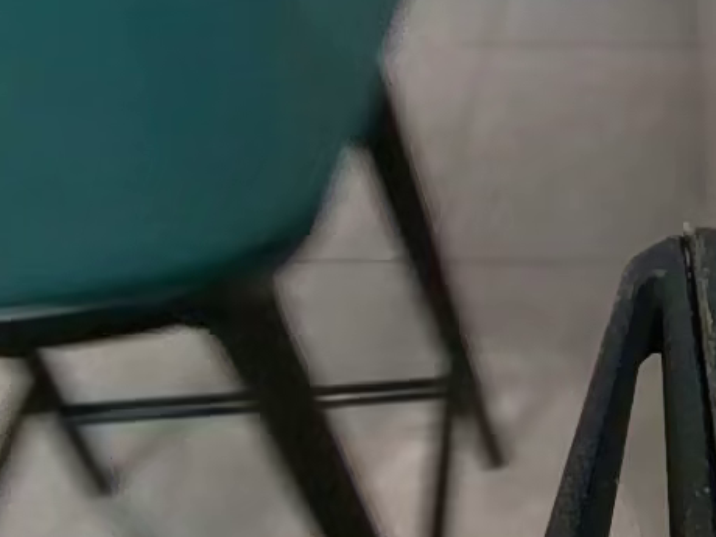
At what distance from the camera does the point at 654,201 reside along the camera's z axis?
4.301ft

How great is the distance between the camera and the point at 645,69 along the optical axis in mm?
1584

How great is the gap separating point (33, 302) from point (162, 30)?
0.408ft

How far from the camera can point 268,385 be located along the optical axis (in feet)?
1.680

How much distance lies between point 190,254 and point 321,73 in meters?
0.089

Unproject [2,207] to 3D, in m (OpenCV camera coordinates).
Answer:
(-0.115, -0.020, 0.376)

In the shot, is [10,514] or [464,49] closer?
[10,514]

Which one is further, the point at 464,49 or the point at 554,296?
the point at 464,49

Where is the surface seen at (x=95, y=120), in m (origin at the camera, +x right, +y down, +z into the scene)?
(-0.082, -0.048, 0.360)

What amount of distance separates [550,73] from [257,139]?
1.306m

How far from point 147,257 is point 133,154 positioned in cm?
4.9

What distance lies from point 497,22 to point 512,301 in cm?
76.2

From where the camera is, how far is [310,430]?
53.0 centimetres

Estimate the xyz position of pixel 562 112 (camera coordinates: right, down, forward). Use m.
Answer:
(0.316, -0.242, 1.527)

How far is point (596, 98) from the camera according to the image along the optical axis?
60.72 inches

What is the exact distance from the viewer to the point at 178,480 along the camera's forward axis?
43.10 inches

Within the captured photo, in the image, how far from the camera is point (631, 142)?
1.431 m

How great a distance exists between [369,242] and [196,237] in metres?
0.950

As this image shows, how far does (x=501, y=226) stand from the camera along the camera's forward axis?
133.3cm

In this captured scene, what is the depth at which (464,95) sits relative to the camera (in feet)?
5.316
